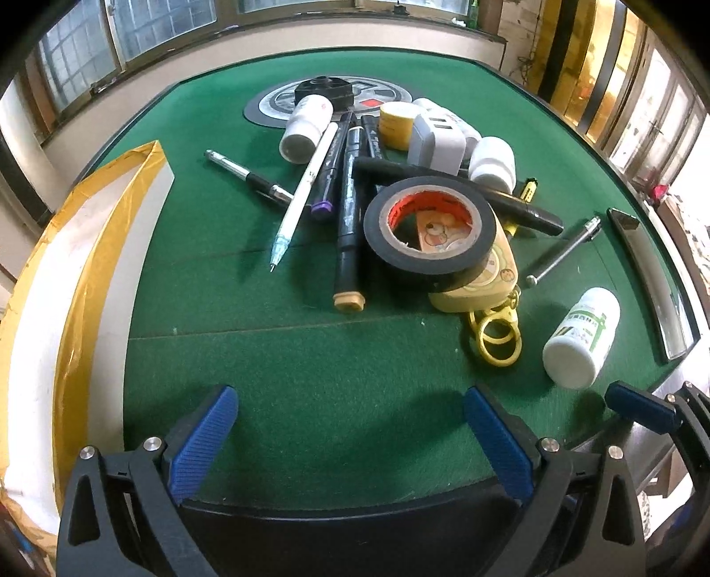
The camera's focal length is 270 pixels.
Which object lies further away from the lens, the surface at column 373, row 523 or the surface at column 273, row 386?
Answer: Of the surface at column 373, row 523 and the surface at column 273, row 386, the one farther from the camera is the surface at column 273, row 386.
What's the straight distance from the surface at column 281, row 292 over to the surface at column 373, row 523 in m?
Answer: From the surface at column 281, row 292 to the surface at column 373, row 523 it is 0.118 m.
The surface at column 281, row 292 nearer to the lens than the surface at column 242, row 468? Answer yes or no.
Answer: no
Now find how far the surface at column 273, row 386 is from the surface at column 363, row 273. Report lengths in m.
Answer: The segment joining the surface at column 363, row 273 and the surface at column 273, row 386 has a length of 0.068 m.
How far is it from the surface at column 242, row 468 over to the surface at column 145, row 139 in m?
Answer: The direct distance between the surface at column 242, row 468 and the surface at column 145, row 139 works out to 0.438 m.
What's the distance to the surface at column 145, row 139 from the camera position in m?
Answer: The surface at column 145, row 139 has a depth from the camera of 0.259 m.
